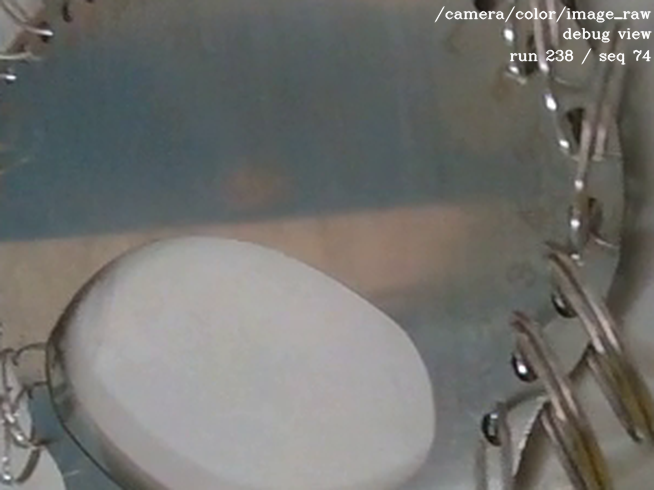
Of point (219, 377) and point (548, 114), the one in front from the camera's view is point (548, 114).
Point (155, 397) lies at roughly seventeen centimetres from the camera.
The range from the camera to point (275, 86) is thirteen centimetres.
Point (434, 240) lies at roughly eleven centimetres from the camera.
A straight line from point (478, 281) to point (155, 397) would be nine centimetres long.
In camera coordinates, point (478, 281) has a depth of ten centimetres.
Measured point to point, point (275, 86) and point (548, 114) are five centimetres apart.
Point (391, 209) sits twelve centimetres from the camera.
